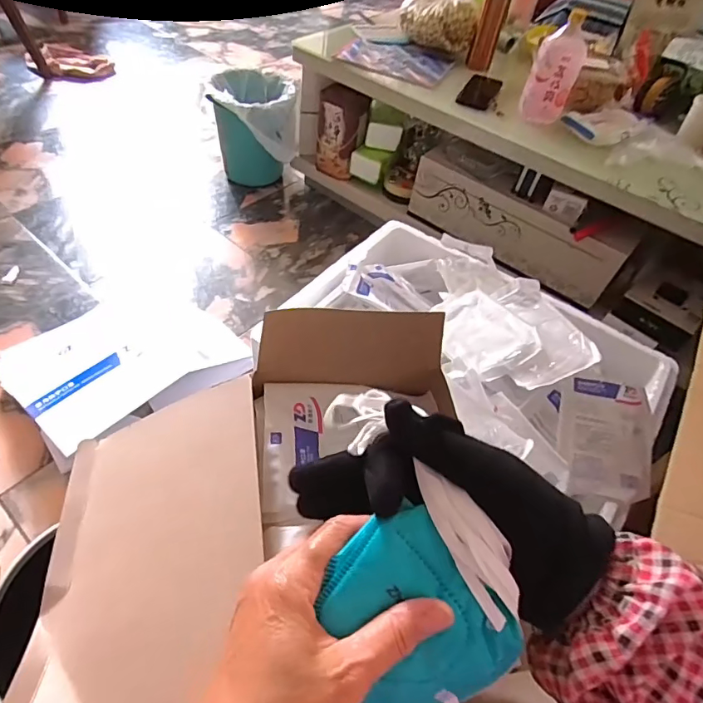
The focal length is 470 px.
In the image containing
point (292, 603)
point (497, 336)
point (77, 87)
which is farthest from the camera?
point (77, 87)

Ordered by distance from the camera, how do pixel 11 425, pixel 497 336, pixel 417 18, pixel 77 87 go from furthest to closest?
pixel 77 87 > pixel 417 18 > pixel 11 425 > pixel 497 336

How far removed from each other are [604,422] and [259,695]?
2.006 feet

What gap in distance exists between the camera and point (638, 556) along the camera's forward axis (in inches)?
10.34

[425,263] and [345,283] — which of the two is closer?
[345,283]

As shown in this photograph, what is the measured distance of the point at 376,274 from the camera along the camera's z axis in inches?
33.28

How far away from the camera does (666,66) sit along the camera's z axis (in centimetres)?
111.5

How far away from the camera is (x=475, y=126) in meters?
1.114

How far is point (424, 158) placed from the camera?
3.864ft

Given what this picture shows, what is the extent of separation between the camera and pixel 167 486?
42.3cm

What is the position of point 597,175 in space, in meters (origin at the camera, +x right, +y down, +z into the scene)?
(0.488, -0.351, 0.974)

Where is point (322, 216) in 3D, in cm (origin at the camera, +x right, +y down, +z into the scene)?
(-9.2, -42.1, 146.8)

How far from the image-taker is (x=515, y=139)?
3.487 feet

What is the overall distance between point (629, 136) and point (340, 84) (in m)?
0.680

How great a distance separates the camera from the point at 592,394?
2.274 feet

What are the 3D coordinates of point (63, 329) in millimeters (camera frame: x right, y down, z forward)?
(-659, -50, 1043)

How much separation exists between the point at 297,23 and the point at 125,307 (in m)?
1.981

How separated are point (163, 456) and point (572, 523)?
1.133 feet

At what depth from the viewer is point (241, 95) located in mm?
1396

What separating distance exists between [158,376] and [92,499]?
0.510 meters

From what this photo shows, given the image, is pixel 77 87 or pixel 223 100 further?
pixel 77 87

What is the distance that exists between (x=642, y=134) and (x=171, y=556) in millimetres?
1175
